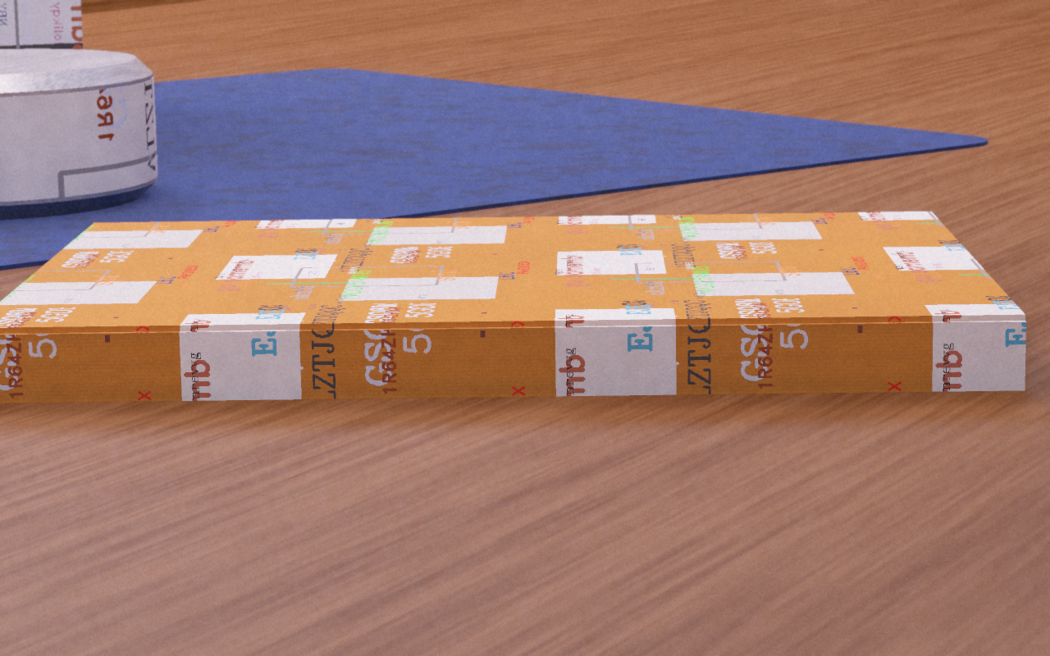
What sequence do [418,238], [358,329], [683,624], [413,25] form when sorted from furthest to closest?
1. [413,25]
2. [418,238]
3. [358,329]
4. [683,624]

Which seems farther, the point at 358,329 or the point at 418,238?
the point at 418,238

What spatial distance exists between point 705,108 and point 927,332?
0.435 meters

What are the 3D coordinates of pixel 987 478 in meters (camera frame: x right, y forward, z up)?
(0.066, 0.386, -0.022)

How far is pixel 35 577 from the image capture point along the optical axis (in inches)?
13.50

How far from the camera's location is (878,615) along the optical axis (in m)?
0.321

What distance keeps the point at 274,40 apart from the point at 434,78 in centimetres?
21.6

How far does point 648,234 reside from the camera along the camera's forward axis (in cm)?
53.3

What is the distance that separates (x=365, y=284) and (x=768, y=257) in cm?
7.7

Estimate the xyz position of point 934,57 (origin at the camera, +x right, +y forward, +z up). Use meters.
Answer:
(0.160, 1.051, 0.105)

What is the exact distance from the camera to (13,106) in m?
0.641

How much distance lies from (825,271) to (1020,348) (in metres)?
0.055

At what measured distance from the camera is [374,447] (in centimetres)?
41.1

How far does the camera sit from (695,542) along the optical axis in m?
0.354

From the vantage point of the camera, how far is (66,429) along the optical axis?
1.401 ft

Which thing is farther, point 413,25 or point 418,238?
point 413,25

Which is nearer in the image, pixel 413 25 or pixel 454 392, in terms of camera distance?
pixel 454 392

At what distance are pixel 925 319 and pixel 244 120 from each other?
1.477ft

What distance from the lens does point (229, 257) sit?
1.686 ft

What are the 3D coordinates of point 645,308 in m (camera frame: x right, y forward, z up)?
(0.020, 0.453, 0.003)

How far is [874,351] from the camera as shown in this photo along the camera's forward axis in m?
0.443

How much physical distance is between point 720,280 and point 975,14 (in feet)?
2.712

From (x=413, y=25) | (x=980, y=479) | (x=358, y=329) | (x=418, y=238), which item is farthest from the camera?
(x=413, y=25)
